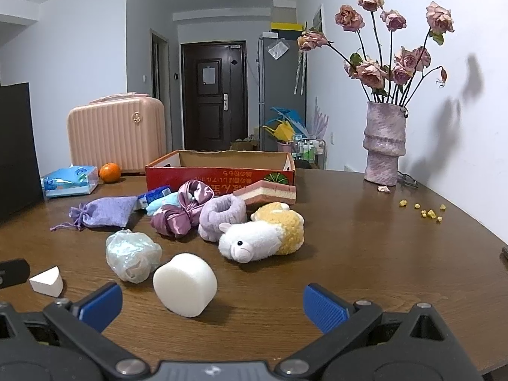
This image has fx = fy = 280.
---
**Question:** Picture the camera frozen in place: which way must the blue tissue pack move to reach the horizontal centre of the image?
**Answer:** right

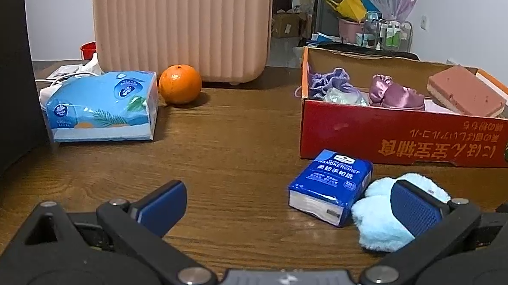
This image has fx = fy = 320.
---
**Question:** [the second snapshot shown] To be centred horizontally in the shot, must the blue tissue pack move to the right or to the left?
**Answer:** left

